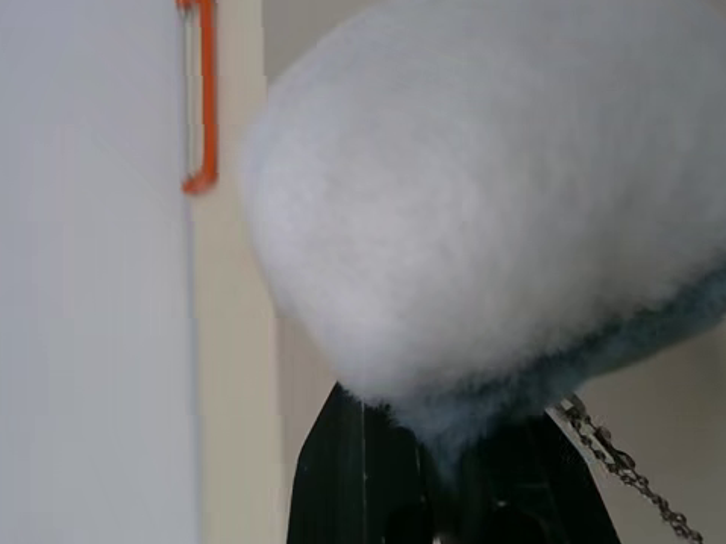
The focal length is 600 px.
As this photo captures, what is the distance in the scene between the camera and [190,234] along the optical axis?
629 mm

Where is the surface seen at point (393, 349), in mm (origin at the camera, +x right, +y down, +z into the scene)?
(3, 8, 63)

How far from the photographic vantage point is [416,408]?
64 millimetres

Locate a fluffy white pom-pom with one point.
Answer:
(517, 173)

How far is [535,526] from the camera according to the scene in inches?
2.38

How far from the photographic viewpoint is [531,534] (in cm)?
6.0

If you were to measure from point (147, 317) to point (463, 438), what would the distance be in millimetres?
589

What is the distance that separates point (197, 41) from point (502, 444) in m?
0.62

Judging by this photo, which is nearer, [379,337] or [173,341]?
[379,337]

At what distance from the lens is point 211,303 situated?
0.60m

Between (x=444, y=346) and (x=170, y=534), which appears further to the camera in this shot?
(x=170, y=534)

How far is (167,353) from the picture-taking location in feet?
2.01

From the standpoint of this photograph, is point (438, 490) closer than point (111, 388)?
Yes

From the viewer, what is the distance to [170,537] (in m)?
0.60

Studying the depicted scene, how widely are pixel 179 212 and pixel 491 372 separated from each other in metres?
0.60

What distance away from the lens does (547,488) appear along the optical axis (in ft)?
0.21

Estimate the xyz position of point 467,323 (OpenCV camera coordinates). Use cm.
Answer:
(1.1, 0.5, 6.2)
